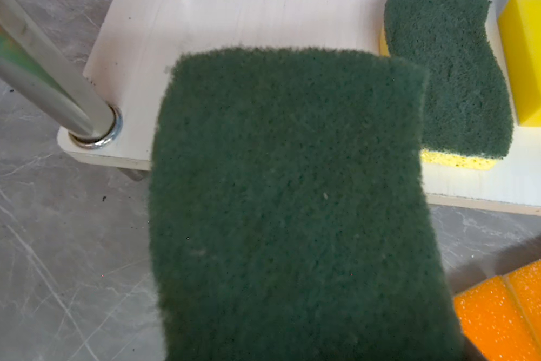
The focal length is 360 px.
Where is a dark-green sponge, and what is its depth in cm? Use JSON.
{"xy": [304, 149], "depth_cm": 8.9}
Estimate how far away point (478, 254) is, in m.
0.267
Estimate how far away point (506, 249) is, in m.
0.270
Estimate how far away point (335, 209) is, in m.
0.086
